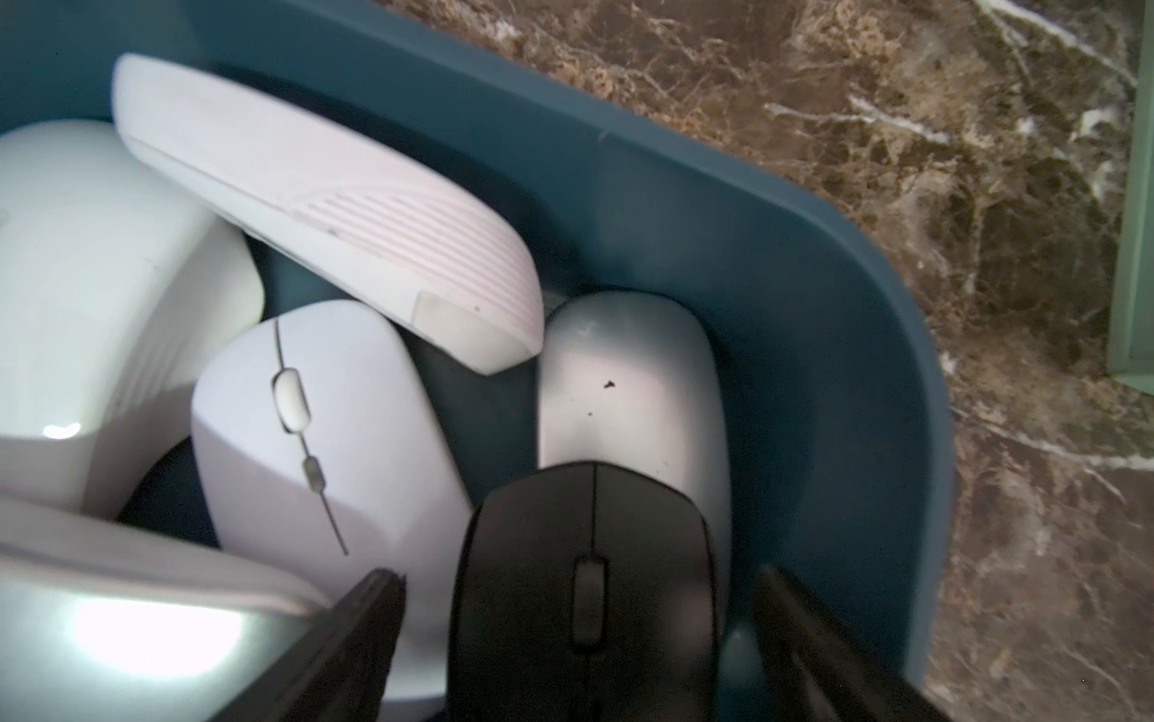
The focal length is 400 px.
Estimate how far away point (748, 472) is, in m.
0.130
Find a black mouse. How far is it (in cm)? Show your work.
Position in the image: (583, 633)
Edges: (454, 592), (716, 592)
Size in pixels = 716 − 454 = 262 px
Real size ≈ 5.3 cm
Distance from the camera = focal length × real size / size in pixels = 400 × 5.3 / 262 = 8.1 cm
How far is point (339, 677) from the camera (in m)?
0.072
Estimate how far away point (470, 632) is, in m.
0.079
